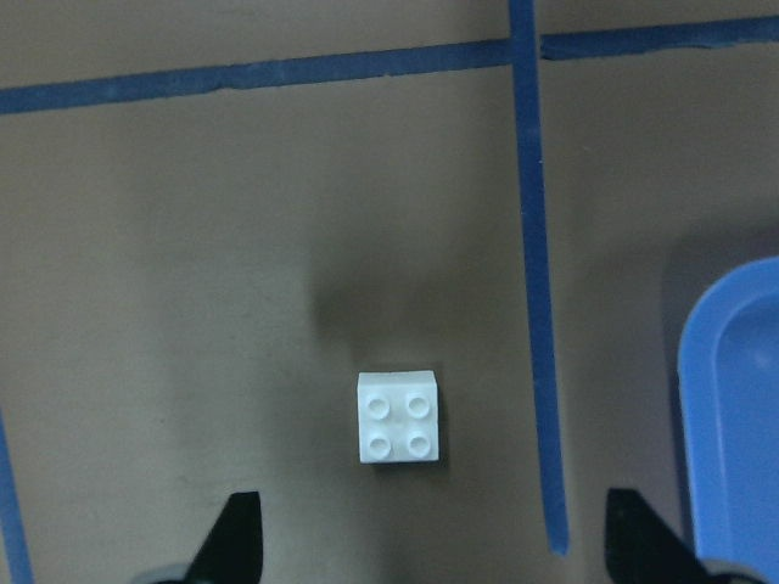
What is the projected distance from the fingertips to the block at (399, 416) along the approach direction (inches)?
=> 2.7 in
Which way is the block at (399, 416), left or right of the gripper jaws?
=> Left
